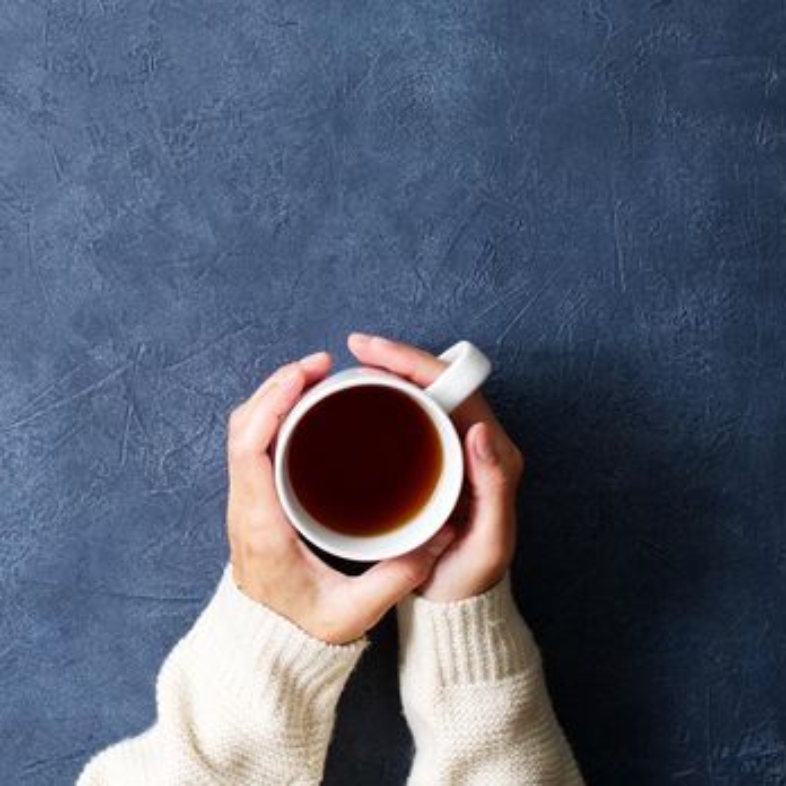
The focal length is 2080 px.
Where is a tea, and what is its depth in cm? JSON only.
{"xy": [364, 459], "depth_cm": 96.6}
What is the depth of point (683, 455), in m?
1.060
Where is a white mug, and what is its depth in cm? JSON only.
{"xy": [448, 439], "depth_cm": 93.6}
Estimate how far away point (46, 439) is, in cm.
106.1
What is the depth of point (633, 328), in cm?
105.7
